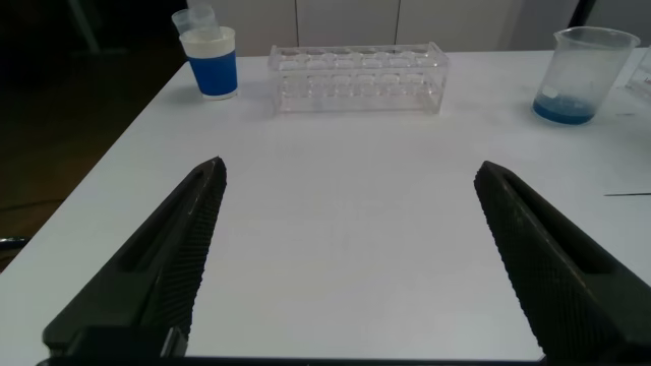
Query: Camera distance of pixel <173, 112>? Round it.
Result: approx. 48 cm
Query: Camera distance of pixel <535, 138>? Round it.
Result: approx. 41 cm
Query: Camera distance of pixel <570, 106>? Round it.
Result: approx. 42 cm
